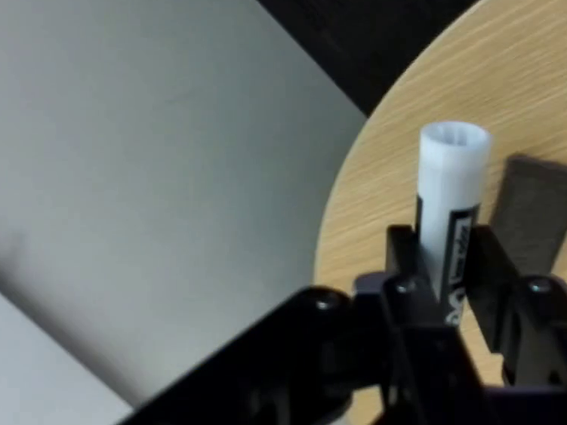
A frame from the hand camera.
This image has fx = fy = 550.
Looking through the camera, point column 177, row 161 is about 72.0 cm away.
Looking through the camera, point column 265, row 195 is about 79.0 cm away.
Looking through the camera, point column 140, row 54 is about 78.6 cm away.
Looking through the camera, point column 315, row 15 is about 114.9 cm away.
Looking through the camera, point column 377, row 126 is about 40.6 cm away.
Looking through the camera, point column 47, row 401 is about 47.1 cm away.
